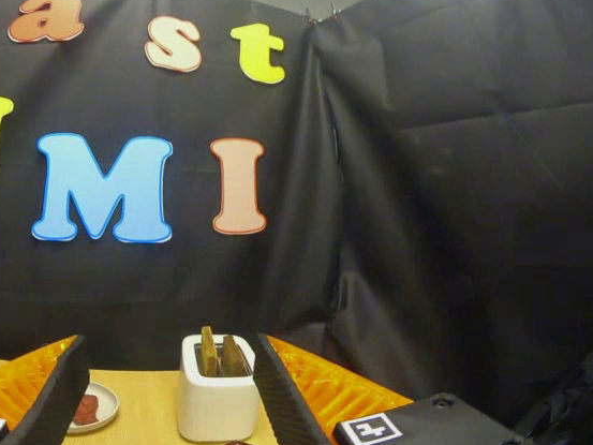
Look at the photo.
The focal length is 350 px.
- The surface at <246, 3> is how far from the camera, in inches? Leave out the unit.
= 46.7
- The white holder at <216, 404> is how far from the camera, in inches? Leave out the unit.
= 17.8
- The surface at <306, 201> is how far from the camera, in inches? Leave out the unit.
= 45.6
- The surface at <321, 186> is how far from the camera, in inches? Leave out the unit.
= 46.0
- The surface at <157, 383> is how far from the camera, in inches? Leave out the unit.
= 25.5
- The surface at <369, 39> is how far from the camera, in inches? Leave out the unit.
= 43.5
